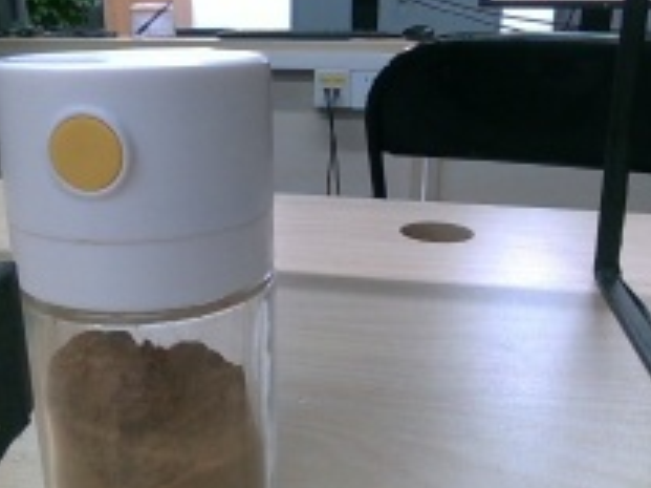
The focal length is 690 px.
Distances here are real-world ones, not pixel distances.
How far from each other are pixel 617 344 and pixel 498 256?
0.406 ft

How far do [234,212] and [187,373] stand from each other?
3.6 cm

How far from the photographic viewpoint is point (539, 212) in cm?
53.1

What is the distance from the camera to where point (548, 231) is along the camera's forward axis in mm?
482

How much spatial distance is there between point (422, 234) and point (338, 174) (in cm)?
114.3

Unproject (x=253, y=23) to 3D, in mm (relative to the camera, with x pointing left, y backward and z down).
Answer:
(488, -4542, -1473)

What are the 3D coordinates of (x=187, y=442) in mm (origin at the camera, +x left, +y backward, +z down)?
(31, -150, 44)

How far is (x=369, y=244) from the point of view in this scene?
44.9 centimetres

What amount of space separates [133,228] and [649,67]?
2.685 feet

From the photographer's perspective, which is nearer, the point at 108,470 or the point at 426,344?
the point at 108,470

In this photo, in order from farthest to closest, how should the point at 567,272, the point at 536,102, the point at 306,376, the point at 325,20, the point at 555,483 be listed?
the point at 325,20 → the point at 536,102 → the point at 567,272 → the point at 306,376 → the point at 555,483

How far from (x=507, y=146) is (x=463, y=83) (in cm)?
11.1

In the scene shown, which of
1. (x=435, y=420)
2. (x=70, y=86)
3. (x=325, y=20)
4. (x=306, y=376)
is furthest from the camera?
(x=325, y=20)

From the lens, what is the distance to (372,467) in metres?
0.224

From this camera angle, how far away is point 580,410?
260 millimetres

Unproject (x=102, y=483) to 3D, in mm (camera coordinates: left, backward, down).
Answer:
(51, -152, 54)

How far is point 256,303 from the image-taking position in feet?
0.501

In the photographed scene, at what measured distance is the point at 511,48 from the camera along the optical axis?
2.742 feet

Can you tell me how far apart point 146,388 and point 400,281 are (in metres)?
0.253

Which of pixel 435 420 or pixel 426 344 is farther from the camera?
pixel 426 344

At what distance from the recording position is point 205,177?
13.2 centimetres

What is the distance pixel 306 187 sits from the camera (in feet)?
5.335

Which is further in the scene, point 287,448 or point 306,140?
point 306,140
